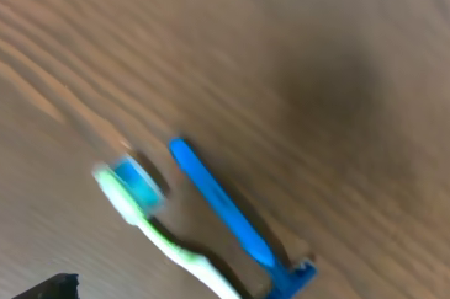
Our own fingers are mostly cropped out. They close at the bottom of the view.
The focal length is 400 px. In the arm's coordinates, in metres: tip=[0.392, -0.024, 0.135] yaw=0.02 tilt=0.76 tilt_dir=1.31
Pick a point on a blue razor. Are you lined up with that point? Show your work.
Blue razor: pixel (289, 279)
Going straight down, the gripper lands at: (200, 274)
Gap right in the image ≈ 0.050 m
Gap up in the image ≈ -0.003 m
Image right, in the arm's axes = (cos(yaw), sin(yaw)) = (cos(0.02), sin(0.02)) = (1.000, 0.020)
Image up, in the arm's axes = (-sin(yaw), cos(yaw)) = (-0.020, 1.000)
Move = gap right × image right + gap up × image up = 0.050 × (1.000, 0.020) + (-0.003) × (-0.020, 1.000) = (0.050, -0.002) m
New position = tip + move = (0.392, -0.024) + (0.050, -0.002) = (0.442, -0.026) m
Length of the move = √(0.050² + (-0.002)²) = 0.050 m
Lined up (within 0.02 m)? 0.050 ≥ 0.02, so no
